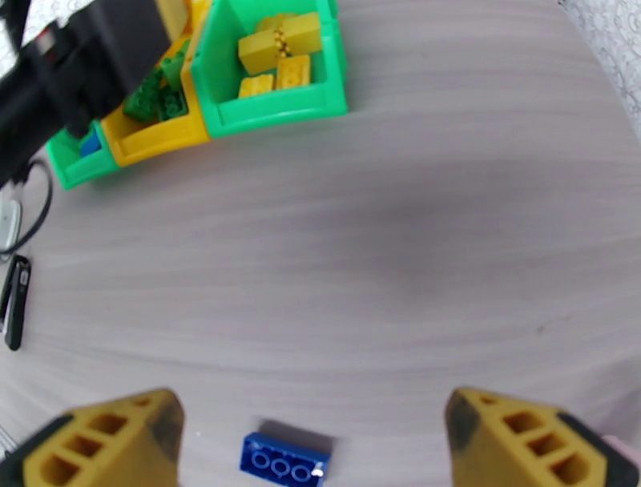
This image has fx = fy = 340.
### How far apart, point to point, are pixel (273, 83) and pixel (332, 38)? Give it in meters. Roughly is fine.
0.09

### What's the distance between pixel (308, 59) and pixel (552, 162)? Give it in meters. Roughly is fine.
0.24

### whats closer to the camera pixel (552, 162) or pixel (308, 59)
pixel (552, 162)

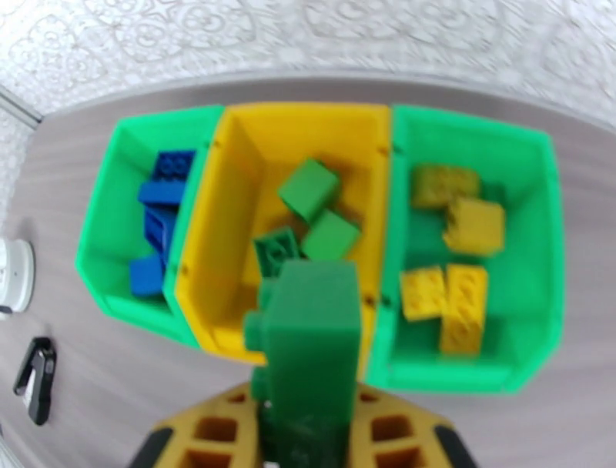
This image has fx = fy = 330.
### How far apart, point to point, are pixel (147, 228) and pixel (426, 142)? Give it in meters. Roughly is fine.
0.25

### What's the distance between pixel (536, 413) and pixel (342, 158)? Give it in meters. Roughly is fine.
0.28

### whats closer to the camera pixel (342, 158) or pixel (112, 56)
pixel (342, 158)

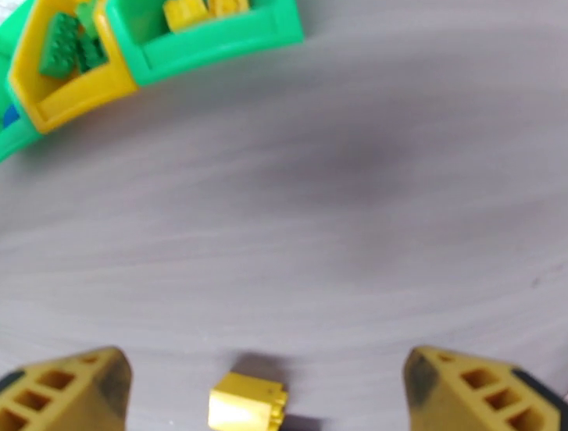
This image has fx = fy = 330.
### How far apart, point to point, are pixel (357, 126) and pixel (414, 368)? Give it in meters. Roughly is fine.
0.15

### What's the distance between pixel (43, 268) and pixel (223, 13)? Give it in meters. Roughly is fine.
0.28

### whats closer to the camera pixel (280, 420) or pixel (414, 368)
pixel (414, 368)

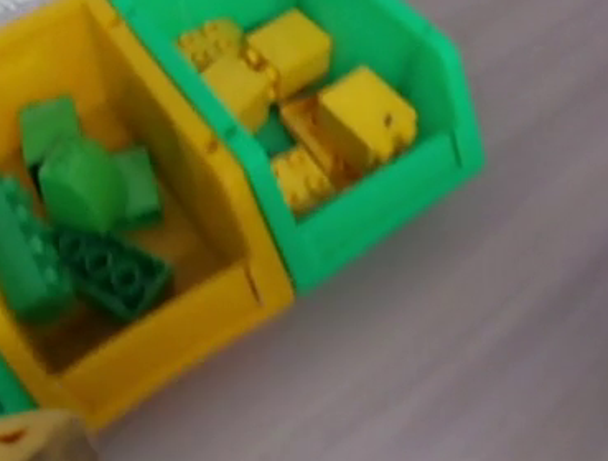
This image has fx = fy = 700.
### How far apart, point to point, are pixel (132, 144) and pixel (10, 412)? Give it in meters. Roughly is fine.
0.17

### What's the distance between pixel (587, 229) and pixel (279, 397)? Give it in meters. Roughly is fine.
0.19

### whats closer to the camera pixel (587, 229) or pixel (101, 277)
pixel (101, 277)

